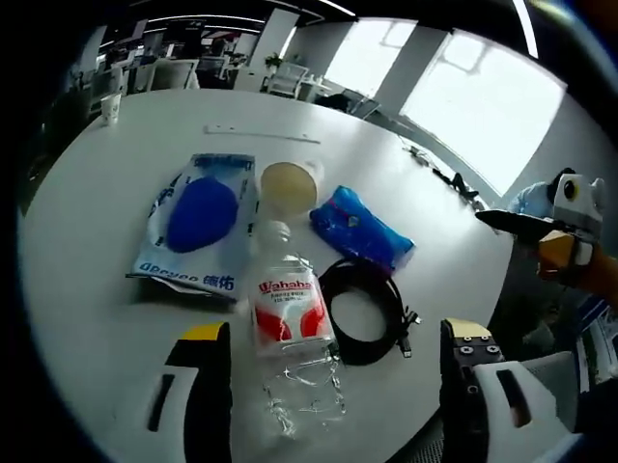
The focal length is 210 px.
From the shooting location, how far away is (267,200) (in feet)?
0.862

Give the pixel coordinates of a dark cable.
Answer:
(439,172)

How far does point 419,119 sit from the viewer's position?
6.893ft

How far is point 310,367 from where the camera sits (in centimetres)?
10.3

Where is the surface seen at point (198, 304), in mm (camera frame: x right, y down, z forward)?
(-110, 56, 142)

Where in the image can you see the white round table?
[116,289]

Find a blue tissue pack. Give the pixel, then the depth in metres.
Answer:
[360,229], 0.271 metres

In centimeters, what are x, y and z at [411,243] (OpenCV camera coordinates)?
(11.0, 0.7, 25.6)

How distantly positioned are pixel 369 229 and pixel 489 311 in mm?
326

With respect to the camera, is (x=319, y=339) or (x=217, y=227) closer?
(x=319, y=339)

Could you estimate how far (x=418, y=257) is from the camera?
1.050 feet

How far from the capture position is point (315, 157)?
0.421m

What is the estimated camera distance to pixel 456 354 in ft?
0.212

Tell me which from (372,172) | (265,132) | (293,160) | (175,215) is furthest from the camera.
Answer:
(372,172)

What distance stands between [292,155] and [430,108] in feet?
8.320

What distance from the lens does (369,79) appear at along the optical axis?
8.342 ft

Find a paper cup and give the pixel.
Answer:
(109,106)

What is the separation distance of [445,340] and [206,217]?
0.760 ft

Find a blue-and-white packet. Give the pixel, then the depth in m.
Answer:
(198, 227), 0.178 m

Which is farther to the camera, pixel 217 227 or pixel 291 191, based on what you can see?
pixel 291 191

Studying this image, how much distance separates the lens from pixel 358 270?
22.4 cm

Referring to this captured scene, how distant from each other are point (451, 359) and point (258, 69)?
3.274 meters

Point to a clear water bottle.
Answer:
(290, 313)
